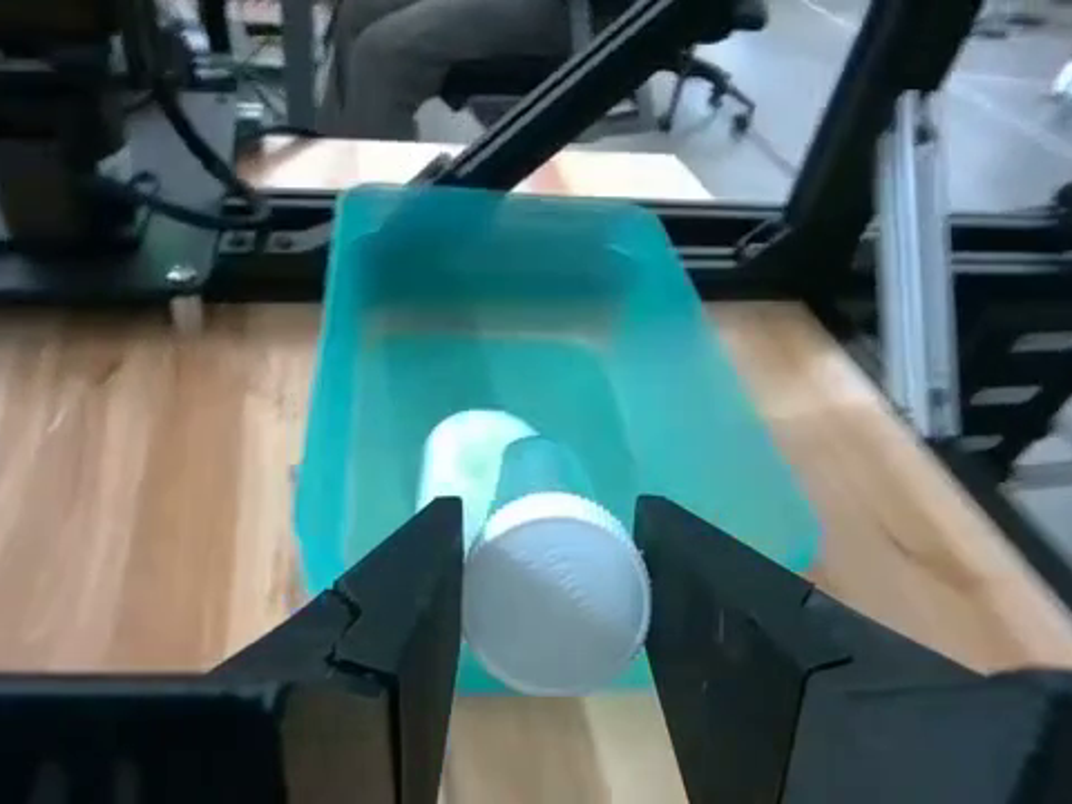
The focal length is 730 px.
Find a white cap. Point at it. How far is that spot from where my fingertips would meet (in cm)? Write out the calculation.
Where the fingertips would meet: at (558, 534), depth ≈ 11.0 cm
White cap: at (554, 581), depth ≈ 9.0 cm
Forward = object depth - fingertip depth = 9.0 - 11.0 = -2.0 cm
Right of the fingertips ≈ -0.2 cm
Down from the fingertips ≈ 0.3 cm
Total distance = √(forward² + right² + down²) = √((-2.0)² + (-0.2)² + 0.3²) = 2.0 cm
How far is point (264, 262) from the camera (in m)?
0.33
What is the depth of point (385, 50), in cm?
146.0
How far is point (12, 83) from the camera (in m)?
0.26
